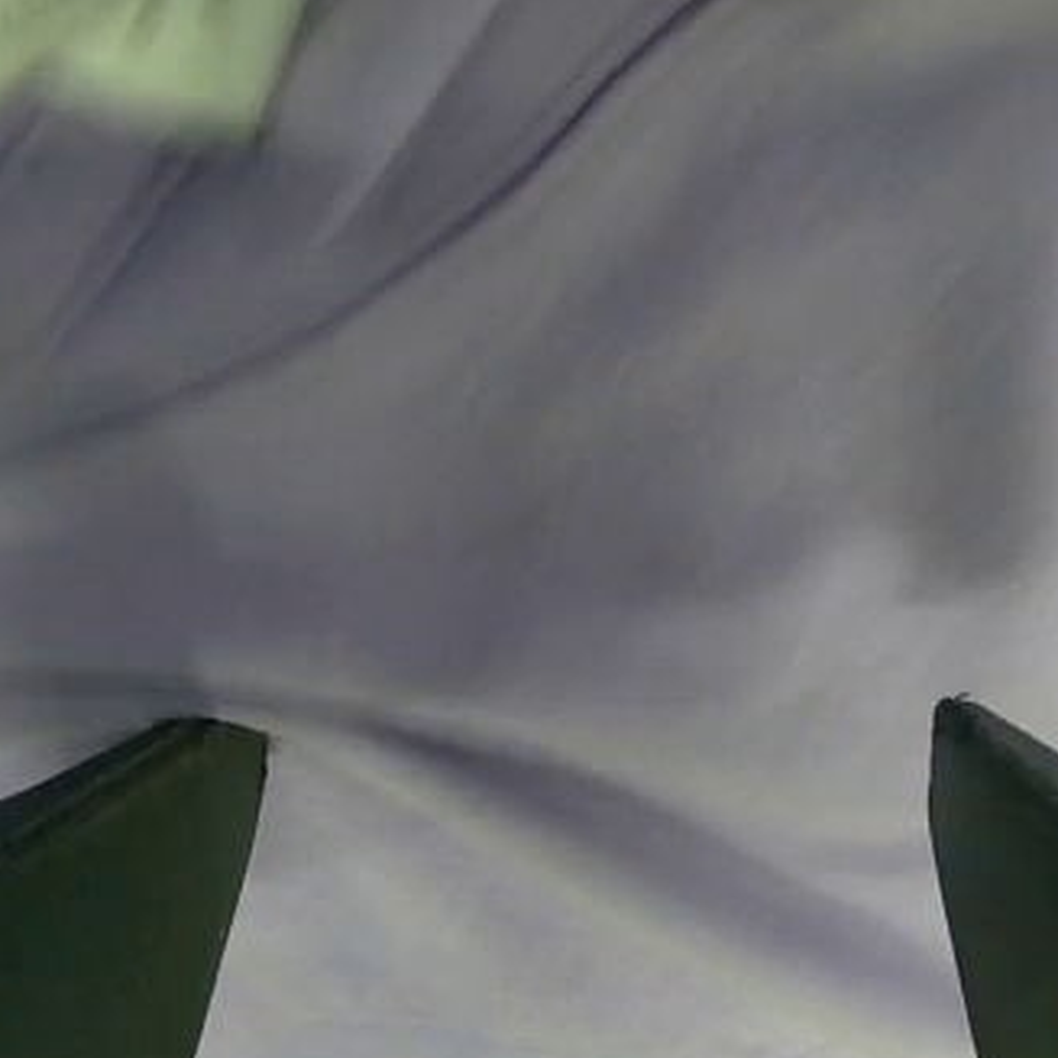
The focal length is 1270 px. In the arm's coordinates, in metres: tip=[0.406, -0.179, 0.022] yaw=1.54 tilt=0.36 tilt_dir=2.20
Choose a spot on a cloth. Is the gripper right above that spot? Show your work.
Cloth: at (1049, 253)
Where the gripper would land: (571, 673)
Offset right in the image ≈ 0.052 m
Offset up in the image ≈ 0.051 m
Image right, in the arm's axes = (cos(yaw), sin(yaw)) = (cos(1.54), sin(1.54)) = (0.031, 1.000)
Image up, in the arm's axes = (-sin(yaw), cos(yaw)) = (-1.000, 0.031)
Move = offset right · image right + offset up · image up = 0.052 · (0.031, 1.000) + 0.051 · (-1.000, 0.031) = (-0.049, 0.054) m
Target = tip + move = (0.406, -0.179) + (-0.049, 0.054) = (0.357, -0.125) m
Distance to move = √((-0.049)² + 0.054²) = 0.073 m
Lined up (within 0.02 m)? 0.073 ≥ 0.02, so no
